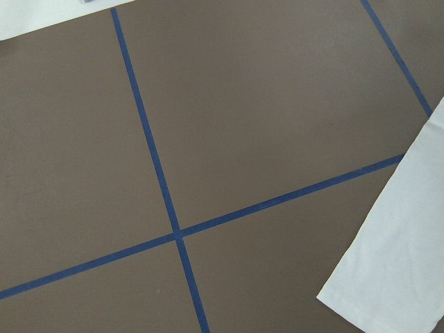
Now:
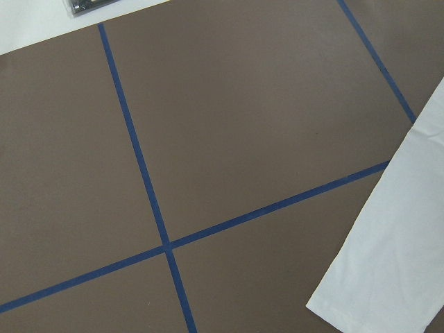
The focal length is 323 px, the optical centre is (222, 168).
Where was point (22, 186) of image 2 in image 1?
[32, 171]
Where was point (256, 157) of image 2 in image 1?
[269, 146]
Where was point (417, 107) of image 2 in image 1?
[434, 100]
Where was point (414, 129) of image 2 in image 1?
[430, 122]
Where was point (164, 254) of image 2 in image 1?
[174, 241]
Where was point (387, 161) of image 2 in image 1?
[402, 154]
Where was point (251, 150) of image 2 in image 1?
[264, 140]
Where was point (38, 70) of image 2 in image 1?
[49, 54]
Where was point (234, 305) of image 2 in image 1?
[244, 295]
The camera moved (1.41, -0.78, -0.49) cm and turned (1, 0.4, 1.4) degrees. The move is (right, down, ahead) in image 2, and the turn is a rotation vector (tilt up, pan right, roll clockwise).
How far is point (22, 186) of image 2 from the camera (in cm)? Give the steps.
In image 1: (32, 171)
Lens distortion: small
Corrected for the turn = (32, 171) rotated by (-1, -0.4, -1.4) degrees = (29, 181)
Disparity in x = 29 - 22 = 7 px, too small to triangulate
Depth by eye ≈ 46.8 cm
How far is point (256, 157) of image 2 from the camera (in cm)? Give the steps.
In image 1: (269, 146)
Lens distortion: small
Corrected for the turn = (269, 146) rotated by (-1, -0.4, -1.4) degrees = (266, 151)
Disparity in x = 266 - 256 = 10 px
Pixels from centre = 266 - 222 = 44 px
Depth = (focal length · move right - pixels from centre · move ahead) / disparity = (323 · 1.41 - 44 · (-0.49)) / 10 = (455.43 - (-21.56)) / 10 = 476.99 / 10 = 47.7 cm
